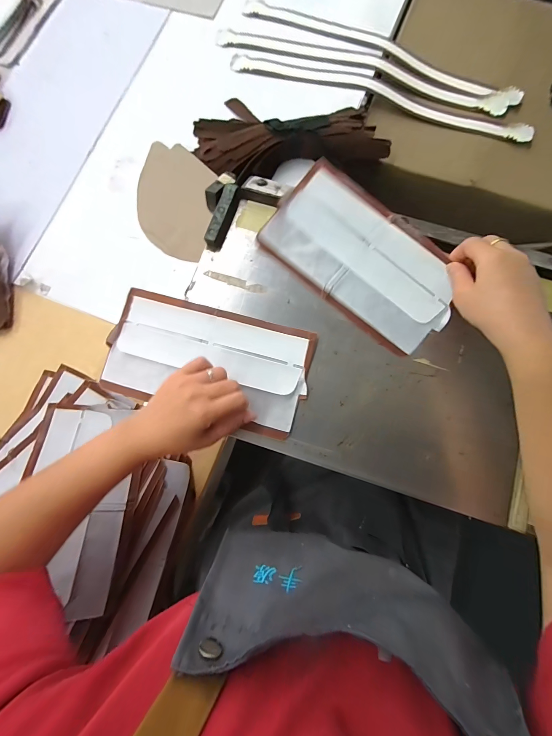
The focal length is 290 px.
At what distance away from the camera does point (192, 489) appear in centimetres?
43.6

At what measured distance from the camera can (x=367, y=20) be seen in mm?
579

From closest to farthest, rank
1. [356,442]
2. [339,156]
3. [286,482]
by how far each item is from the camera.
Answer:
[356,442]
[286,482]
[339,156]

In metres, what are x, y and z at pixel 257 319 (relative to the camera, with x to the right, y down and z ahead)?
(-0.022, -0.058, 0.346)

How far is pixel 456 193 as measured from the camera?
52.8cm

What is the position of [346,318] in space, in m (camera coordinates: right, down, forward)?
(0.082, -0.057, 0.339)

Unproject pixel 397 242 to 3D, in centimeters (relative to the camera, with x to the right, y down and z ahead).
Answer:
(14.0, -14.5, 33.5)

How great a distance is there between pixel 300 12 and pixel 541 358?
2.697ft

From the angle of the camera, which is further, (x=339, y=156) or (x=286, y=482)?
(x=339, y=156)

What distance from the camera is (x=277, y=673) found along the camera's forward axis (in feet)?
0.60

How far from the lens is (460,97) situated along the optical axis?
0.54 m

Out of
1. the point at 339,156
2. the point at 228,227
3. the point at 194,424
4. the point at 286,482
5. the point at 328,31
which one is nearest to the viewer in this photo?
the point at 194,424

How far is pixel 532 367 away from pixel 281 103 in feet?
2.04

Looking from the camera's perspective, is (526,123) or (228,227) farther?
(526,123)

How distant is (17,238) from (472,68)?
919 millimetres

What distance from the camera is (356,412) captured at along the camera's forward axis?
12.71 inches

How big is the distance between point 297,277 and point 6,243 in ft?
1.78

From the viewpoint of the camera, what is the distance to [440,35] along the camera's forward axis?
0.57 m

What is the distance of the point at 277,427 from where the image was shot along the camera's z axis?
0.32 meters

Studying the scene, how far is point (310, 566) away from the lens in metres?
0.25

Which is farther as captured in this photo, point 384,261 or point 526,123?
point 526,123

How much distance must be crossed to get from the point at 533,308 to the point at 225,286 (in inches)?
11.86

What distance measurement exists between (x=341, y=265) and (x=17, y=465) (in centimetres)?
45.8
